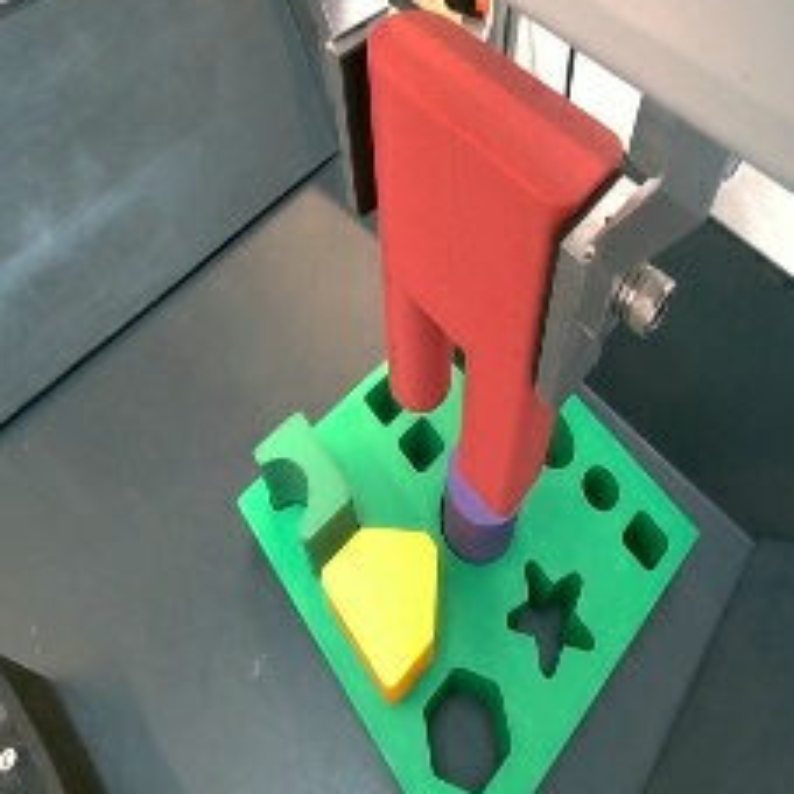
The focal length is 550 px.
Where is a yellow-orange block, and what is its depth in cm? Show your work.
Location: (379, 585)
Edges: (337, 615), (435, 615)
Apparent span = 435 - 337 = 98 px
Real span ≈ 5.4 cm
Depth = focal length · real span / apparent span = 550 · 5.4 / 98 = 30.3 cm
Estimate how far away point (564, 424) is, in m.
0.415
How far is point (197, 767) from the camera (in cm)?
35.1
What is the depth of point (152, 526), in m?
0.417
